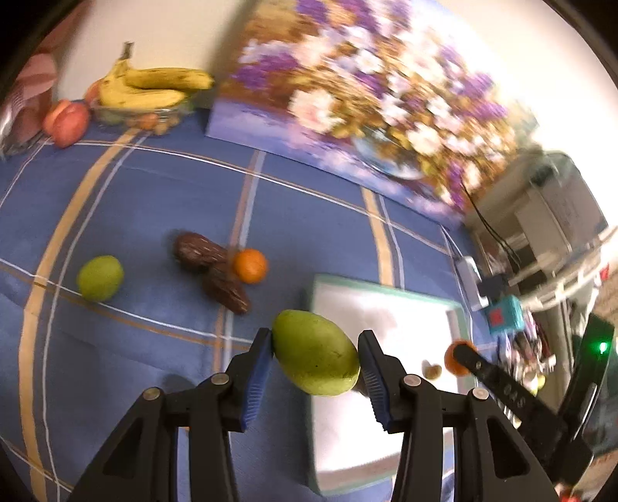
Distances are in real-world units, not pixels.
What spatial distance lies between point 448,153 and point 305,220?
314 millimetres

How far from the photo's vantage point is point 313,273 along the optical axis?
0.279 meters

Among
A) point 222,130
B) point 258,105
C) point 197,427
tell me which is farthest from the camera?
point 222,130

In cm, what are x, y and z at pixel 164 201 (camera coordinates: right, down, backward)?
(-17.3, -8.1, -22.9)

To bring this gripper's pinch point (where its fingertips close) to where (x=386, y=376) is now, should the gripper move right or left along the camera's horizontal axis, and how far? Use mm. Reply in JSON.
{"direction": "right", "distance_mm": 28}

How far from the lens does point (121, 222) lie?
195 mm

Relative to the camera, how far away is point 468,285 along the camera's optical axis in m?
0.434

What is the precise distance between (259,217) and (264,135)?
15.3cm

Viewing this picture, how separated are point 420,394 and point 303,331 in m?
0.061

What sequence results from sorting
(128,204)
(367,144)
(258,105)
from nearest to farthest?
(128,204), (258,105), (367,144)

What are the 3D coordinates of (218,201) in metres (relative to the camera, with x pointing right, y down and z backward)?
(-0.114, -0.085, -0.262)

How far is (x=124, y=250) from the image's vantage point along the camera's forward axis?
18.8cm

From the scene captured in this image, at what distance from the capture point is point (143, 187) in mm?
222

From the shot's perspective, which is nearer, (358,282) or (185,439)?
(185,439)

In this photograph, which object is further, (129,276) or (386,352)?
(386,352)

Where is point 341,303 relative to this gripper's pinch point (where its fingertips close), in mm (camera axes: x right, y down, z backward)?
(35, 3, -147)

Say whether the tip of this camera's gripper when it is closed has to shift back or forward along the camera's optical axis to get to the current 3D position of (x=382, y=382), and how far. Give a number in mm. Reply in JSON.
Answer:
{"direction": "back", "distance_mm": 52}

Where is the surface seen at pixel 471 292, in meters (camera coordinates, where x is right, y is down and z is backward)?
(0.341, 0.046, -0.427)

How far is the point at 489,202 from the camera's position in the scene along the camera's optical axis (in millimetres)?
521

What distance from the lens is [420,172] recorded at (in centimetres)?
39.1

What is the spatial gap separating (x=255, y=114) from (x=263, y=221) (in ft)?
0.575

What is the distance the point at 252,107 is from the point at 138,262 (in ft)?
0.865

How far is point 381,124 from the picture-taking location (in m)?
0.317

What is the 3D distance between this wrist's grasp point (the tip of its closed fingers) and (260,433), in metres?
0.133

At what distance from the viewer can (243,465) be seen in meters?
0.155
